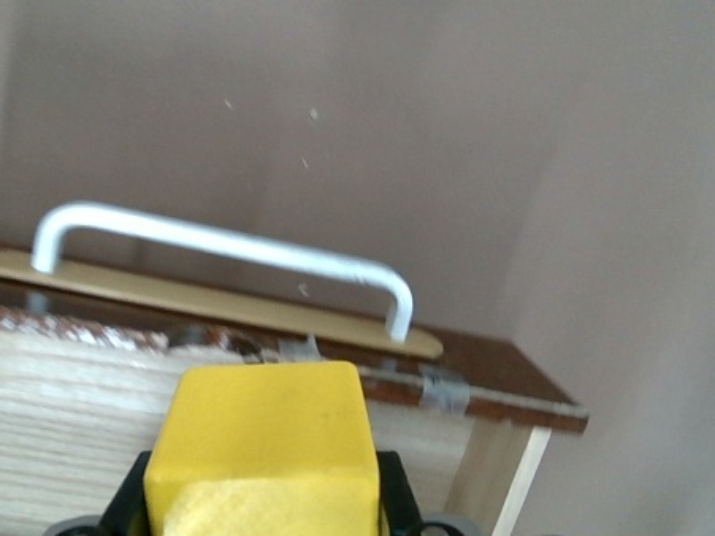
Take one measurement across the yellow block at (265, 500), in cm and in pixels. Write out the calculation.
Actual size ~ 4.7 cm
Endpoints: (147, 507), (379, 494)
Size in pixels = sqrt((379 - 147)**2 + (507 - 494)**2) = 232 px
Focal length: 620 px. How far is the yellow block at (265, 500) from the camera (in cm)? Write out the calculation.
Depth = focal length * actual size / size in pixels = 620 * 4.7 / 232 = 12.6 cm
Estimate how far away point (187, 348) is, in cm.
23.7
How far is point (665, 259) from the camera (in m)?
0.453
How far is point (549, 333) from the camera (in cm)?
46.3
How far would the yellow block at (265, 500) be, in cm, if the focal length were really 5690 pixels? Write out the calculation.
Depth = focal length * actual size / size in pixels = 5690 * 4.7 / 232 = 115.3 cm
